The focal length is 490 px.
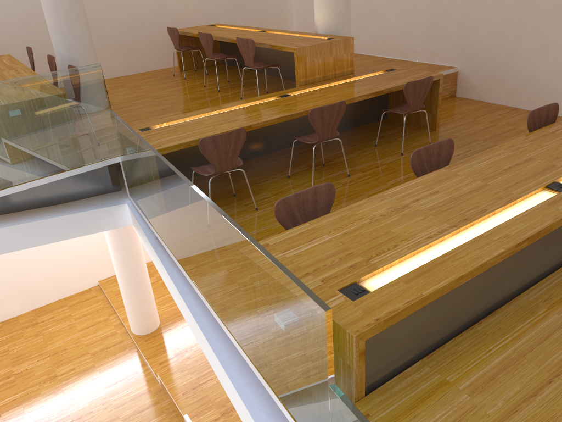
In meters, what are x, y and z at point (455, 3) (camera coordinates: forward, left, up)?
(6.05, -2.17, 2.58)

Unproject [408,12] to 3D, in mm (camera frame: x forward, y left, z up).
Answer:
(6698, -1748, 2730)

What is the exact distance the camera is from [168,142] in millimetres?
3682

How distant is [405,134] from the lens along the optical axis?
5.25 metres

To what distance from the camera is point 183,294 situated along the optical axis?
3.32m

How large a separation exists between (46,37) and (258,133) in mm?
3953

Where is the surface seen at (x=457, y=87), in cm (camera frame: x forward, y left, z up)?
(641, -233, 163)

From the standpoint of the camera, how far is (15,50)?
21.8 feet

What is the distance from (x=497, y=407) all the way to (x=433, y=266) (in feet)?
1.82

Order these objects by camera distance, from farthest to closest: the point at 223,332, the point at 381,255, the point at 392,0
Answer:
the point at 392,0, the point at 223,332, the point at 381,255

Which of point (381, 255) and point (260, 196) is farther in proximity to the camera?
point (260, 196)

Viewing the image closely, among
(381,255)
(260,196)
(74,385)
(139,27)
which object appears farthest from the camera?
(139,27)

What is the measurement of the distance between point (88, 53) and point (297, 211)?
4.07 m

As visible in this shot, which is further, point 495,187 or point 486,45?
point 486,45

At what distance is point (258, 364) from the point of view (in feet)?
7.65

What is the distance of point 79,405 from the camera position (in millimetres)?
6120

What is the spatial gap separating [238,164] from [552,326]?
7.95ft

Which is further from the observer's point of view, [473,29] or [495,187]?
[473,29]

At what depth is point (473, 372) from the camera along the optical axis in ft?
6.14

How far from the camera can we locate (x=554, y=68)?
5.31 meters

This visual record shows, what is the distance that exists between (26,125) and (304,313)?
3000 mm

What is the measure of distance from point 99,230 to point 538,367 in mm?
3549

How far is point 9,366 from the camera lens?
6.84 meters
